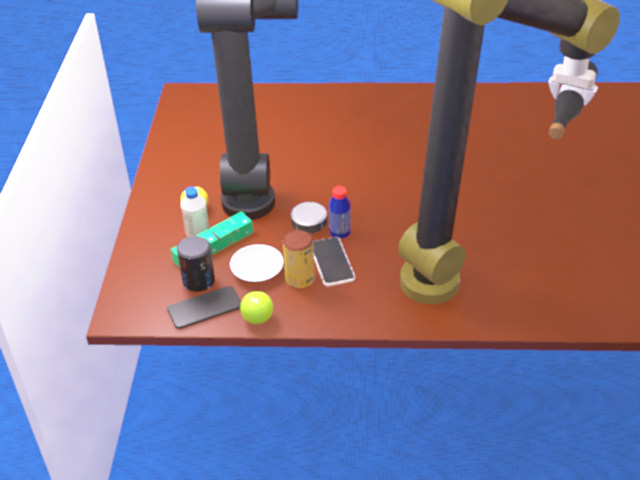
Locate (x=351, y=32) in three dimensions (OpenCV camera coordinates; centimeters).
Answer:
(16.1, -105.8, 473.1)

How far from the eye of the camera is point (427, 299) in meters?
2.012

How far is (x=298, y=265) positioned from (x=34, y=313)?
640 mm

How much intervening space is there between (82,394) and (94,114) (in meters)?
0.779

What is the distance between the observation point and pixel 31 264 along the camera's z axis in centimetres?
213.2

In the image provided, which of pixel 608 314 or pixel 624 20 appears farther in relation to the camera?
pixel 624 20

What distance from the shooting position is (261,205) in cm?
224.1

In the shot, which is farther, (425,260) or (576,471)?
(576,471)

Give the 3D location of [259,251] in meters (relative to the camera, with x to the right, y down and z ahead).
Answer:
(-0.140, 0.027, 2.149)

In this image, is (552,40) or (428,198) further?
(552,40)

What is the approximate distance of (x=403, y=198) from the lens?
7.547ft

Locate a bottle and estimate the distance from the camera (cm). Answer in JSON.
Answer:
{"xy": [194, 212], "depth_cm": 215.5}

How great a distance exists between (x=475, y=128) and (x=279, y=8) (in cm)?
74.8

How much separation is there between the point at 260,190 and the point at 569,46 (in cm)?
77.3

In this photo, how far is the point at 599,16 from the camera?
5.958 ft

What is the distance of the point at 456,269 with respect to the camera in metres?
2.003

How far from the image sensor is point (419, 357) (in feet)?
10.161

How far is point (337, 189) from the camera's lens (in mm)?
2133
